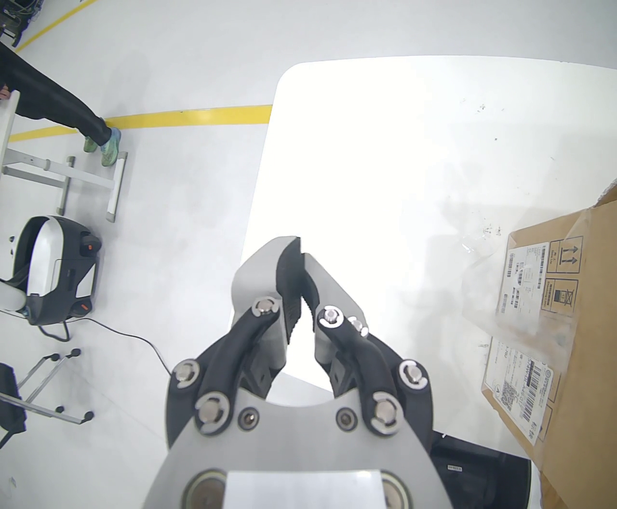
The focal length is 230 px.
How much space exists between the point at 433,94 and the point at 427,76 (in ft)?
0.115

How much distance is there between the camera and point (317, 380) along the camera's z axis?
0.399 metres

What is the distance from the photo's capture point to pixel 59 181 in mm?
1718

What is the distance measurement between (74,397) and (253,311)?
96.71 inches

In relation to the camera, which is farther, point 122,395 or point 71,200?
point 71,200

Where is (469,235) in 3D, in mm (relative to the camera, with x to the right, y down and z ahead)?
(253, -32, 336)

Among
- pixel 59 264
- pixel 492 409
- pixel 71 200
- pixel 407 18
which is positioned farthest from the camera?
pixel 71 200

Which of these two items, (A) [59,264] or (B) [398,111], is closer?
(B) [398,111]

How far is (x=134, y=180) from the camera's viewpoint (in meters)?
1.461

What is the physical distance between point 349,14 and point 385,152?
1.249m

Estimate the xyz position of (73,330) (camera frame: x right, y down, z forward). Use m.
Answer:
(-1.680, 0.546, 1.597)

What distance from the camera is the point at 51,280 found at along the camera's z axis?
1.267 meters

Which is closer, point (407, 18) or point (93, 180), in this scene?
point (407, 18)

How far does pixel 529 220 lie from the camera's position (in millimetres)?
310

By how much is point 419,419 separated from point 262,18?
1.844m

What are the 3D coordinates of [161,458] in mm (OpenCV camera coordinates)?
(-826, 1195, 1275)

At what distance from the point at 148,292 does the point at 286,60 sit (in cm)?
152.0

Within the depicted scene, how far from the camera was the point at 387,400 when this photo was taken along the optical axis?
0.201ft

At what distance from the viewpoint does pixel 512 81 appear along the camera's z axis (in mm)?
318

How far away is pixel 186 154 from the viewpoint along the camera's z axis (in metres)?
1.332

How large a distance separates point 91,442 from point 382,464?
2.458 m

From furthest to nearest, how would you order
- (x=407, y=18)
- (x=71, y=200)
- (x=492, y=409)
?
(x=71, y=200) > (x=407, y=18) > (x=492, y=409)

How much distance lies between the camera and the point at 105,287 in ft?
4.917
